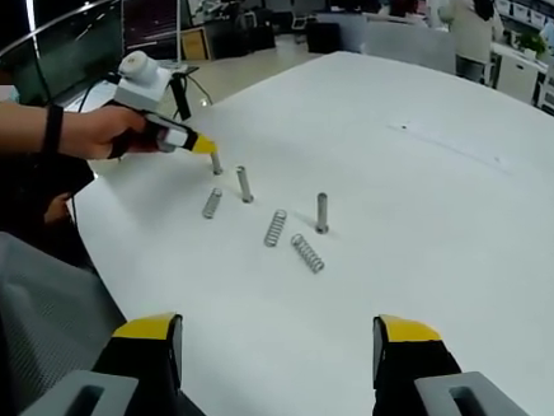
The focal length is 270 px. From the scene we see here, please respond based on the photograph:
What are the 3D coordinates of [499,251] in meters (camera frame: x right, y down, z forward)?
(0.302, 0.060, 0.268)

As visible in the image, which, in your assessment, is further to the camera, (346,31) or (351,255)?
(346,31)

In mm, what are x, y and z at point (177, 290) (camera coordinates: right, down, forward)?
(-119, 100, 297)

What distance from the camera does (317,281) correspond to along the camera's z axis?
288 mm

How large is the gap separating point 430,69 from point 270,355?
1097mm

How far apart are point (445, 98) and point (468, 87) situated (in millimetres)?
237

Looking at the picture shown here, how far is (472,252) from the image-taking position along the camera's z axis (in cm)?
27.8

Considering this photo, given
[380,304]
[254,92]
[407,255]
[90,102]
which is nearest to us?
[380,304]

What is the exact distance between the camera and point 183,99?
2.452 feet

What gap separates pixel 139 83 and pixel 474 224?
49.4cm

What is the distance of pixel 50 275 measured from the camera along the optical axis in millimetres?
233

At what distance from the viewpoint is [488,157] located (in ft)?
1.35

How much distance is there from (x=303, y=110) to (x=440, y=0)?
3123mm

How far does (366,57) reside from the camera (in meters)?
0.96

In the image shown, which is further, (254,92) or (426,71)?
(426,71)

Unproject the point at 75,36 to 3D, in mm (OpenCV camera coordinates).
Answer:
(-4066, -3469, 3442)

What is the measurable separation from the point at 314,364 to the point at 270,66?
4080 millimetres

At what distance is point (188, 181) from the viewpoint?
451mm

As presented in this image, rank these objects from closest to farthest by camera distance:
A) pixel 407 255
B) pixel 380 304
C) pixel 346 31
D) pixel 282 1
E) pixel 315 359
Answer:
pixel 315 359
pixel 380 304
pixel 407 255
pixel 346 31
pixel 282 1

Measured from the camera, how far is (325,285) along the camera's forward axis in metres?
0.28

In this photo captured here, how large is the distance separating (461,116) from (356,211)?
470mm

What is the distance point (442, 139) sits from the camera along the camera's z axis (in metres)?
0.47

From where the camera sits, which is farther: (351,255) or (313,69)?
(313,69)
